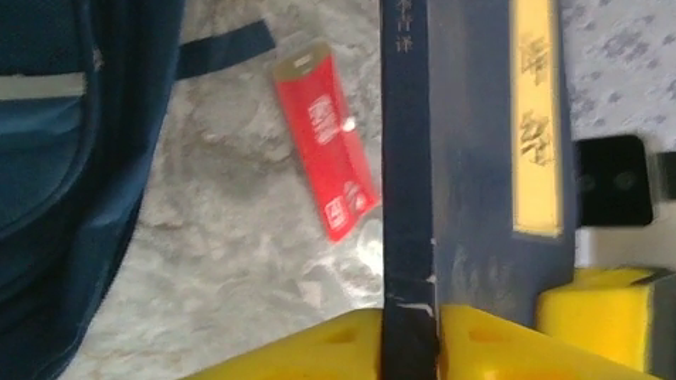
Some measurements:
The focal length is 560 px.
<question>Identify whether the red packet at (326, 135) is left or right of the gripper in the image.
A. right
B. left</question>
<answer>B</answer>
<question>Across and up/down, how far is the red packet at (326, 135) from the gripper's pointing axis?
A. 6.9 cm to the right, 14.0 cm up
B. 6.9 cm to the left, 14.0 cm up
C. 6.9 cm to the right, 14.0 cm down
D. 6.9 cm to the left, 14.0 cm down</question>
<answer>D</answer>
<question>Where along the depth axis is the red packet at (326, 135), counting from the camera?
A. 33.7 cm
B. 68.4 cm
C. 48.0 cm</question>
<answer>C</answer>
